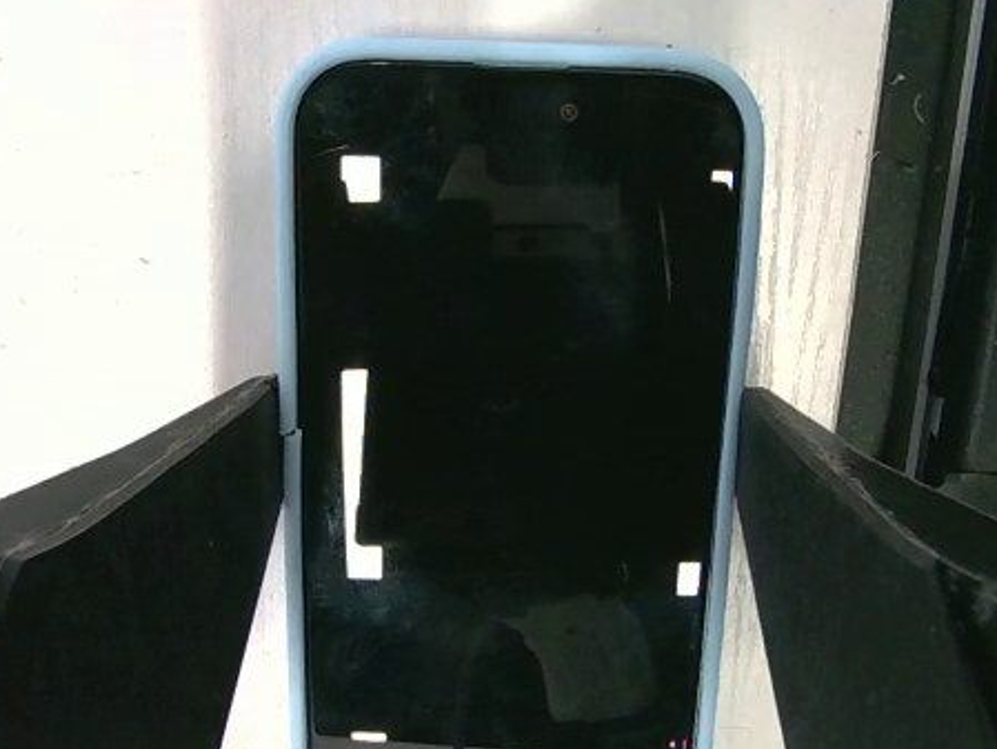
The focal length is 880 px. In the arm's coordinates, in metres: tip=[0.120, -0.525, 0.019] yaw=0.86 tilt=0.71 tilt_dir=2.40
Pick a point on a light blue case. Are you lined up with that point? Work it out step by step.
Light blue case: at (516, 427)
Where the gripper would land, going straight down: (507, 403)
Offset right in the picture ≈ 0.001 m
Offset up in the picture ≈ -0.003 m
Picture right, in the arm's axes = (cos(yaw), sin(yaw)) = (cos(0.86), sin(0.86)) = (0.652, 0.758)
Picture up, in the arm's axes = (-sin(yaw), cos(yaw)) = (-0.758, 0.652)
Move = offset right × picture right + offset up × picture up = 0.001 × (0.652, 0.758) + (-0.003) × (-0.758, 0.652) = (0.003, -0.001) m
Goal = tip + move = (0.120, -0.525) + (0.003, -0.001) = (0.123, -0.526) m
Distance to move = √(0.003² + (-0.001)²) = 0.003 m
Lined up (within 0.02 m)? 0.003 < 0.02, so yes
